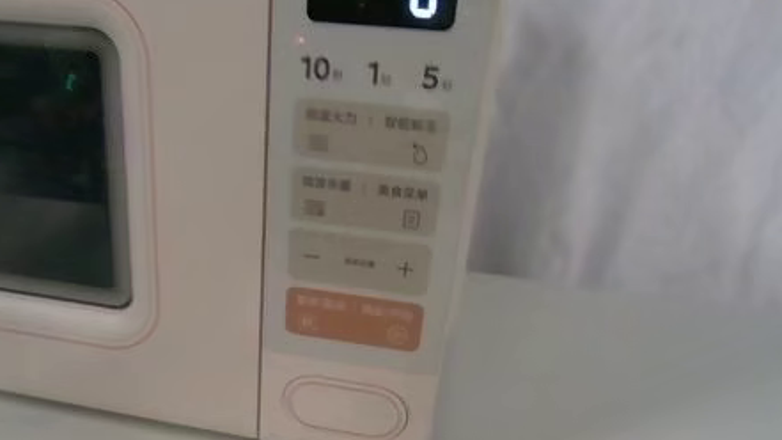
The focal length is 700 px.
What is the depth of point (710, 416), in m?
0.408
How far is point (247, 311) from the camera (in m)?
0.313
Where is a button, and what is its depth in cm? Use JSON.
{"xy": [325, 403], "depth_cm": 32.4}
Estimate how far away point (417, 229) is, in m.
0.279
